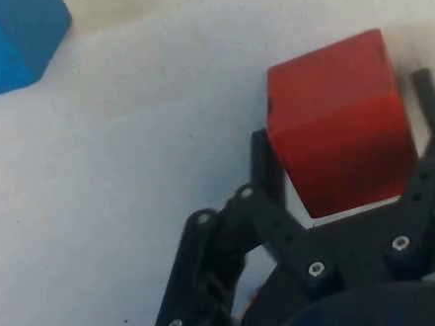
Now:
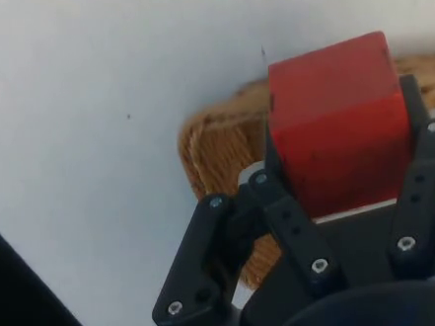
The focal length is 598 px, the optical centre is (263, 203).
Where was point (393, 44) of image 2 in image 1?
hidden
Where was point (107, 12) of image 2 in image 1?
[97, 235]
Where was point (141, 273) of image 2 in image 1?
out of view
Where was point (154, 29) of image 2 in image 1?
[153, 247]
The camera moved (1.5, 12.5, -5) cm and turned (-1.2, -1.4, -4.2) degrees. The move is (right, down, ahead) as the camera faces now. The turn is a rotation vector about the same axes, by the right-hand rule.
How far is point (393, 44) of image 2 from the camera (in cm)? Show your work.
Same point in image 1: hidden, so can't triangulate
Depth by eye ≈ 38.0 cm
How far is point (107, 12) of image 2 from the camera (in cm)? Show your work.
Same point in image 1: (97, 235)
Lens distortion: small
Corrected for the turn = (97, 235) rotated by (1.2, 1.4, 4.2) degrees = (111, 211)
Parallax in y = 211 - 12 = 199 px
Pixels from centre = 211 - 203 = 8 px
Depth = (focal length · move down - pixels from centre · move ahead) / parallax = (598 · 12.5 - 8 · (-5)) / 199 = (7475 - (-40)) / 199 = 7515 / 199 = 37.8 cm
